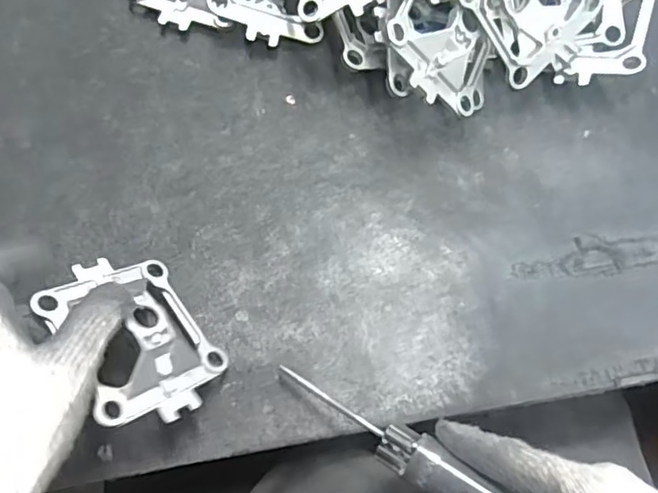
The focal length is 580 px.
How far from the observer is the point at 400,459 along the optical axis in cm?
35.7

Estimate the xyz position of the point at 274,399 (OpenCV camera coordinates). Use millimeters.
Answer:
(-39, 109, 413)

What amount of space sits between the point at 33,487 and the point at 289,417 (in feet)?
0.549

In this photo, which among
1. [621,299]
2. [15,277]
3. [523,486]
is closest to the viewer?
[523,486]

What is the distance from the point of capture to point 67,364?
1.067 ft

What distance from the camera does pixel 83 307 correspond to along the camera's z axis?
349 millimetres

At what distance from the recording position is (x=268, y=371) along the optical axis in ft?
1.375

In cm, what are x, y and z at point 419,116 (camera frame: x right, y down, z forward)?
(7.5, -10.9, 48.2)

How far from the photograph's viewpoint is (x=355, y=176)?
46.7 cm

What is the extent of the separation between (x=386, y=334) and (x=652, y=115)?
29.2cm

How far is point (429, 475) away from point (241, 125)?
30.1 cm

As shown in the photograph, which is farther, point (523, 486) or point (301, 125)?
point (301, 125)

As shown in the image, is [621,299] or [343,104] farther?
[343,104]

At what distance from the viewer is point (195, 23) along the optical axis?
49.7 cm

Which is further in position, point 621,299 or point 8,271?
point 621,299

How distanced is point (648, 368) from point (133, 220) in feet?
1.311

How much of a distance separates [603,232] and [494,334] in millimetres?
121

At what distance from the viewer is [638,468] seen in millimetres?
453

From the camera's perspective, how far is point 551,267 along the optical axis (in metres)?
0.444

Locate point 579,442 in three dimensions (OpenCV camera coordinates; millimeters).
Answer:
(197, 155, 457)

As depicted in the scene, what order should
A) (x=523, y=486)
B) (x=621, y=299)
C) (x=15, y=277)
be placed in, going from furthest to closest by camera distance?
(x=621, y=299) > (x=15, y=277) > (x=523, y=486)

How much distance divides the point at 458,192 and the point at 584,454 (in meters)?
0.225

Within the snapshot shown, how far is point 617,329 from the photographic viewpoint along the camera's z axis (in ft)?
1.412
